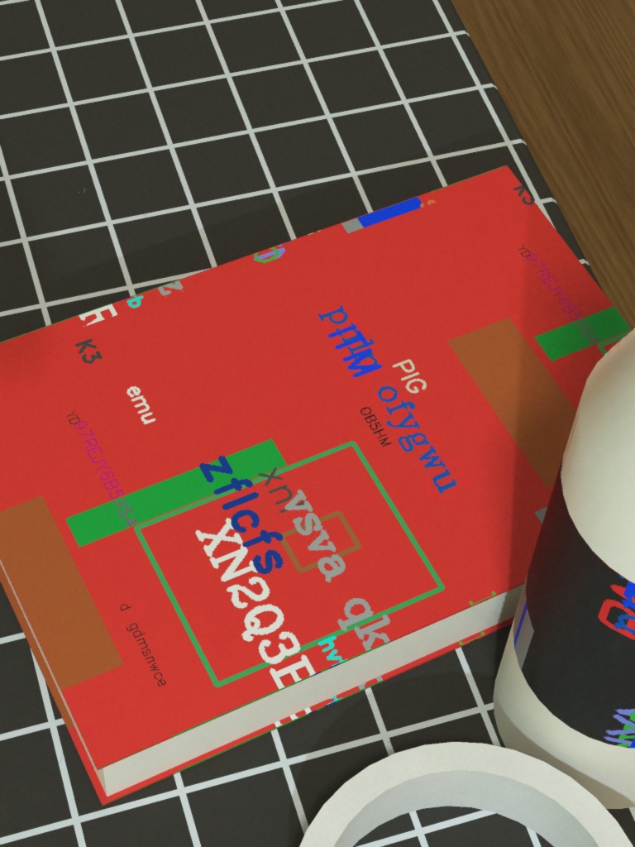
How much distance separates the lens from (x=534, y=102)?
154.4 centimetres

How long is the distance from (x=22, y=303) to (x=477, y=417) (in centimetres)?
15.6

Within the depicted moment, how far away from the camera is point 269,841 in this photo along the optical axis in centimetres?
45.1

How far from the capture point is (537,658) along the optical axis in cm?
42.4

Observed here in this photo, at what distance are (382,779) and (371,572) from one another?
6.1cm

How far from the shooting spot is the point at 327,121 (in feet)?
1.984

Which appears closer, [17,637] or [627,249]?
[17,637]

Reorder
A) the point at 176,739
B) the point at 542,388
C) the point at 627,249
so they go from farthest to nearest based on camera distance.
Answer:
the point at 627,249 → the point at 542,388 → the point at 176,739

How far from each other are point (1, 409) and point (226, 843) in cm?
14.2

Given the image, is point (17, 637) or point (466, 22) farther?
point (466, 22)

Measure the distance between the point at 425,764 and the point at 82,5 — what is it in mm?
333

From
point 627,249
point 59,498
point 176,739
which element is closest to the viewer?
point 176,739

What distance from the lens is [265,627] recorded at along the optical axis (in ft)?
1.507

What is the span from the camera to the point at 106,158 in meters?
0.589

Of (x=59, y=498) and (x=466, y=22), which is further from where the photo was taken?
(x=466, y=22)

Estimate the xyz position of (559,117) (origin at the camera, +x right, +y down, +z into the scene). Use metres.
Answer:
(0.219, -0.277, 1.534)

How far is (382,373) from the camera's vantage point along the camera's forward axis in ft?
1.675

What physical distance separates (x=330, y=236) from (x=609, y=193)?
98.6 cm

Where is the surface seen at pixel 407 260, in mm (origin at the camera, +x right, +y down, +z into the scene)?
(28, -52, 537)

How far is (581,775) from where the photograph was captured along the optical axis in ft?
1.466

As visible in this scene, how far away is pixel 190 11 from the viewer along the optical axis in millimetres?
634

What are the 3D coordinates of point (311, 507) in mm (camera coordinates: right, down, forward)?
(-2, 24, 482)

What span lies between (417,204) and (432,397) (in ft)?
0.253
